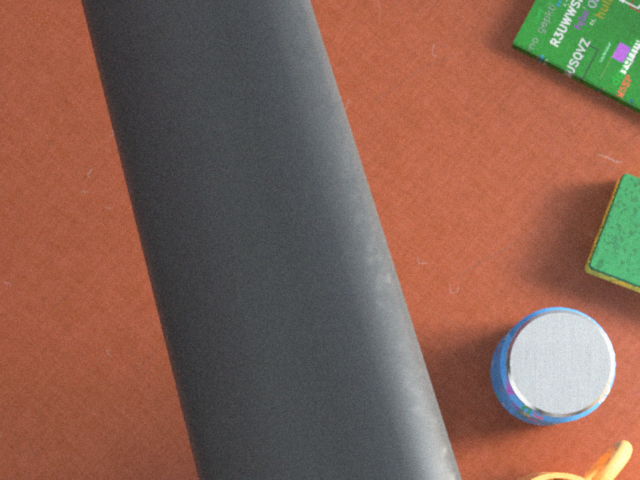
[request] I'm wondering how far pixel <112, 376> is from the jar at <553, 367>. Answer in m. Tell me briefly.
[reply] Close to 0.3m.
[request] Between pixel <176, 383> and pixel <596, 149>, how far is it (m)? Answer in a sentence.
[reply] I'd say 0.8m.
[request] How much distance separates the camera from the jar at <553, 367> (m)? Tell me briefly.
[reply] Close to 1.2m.
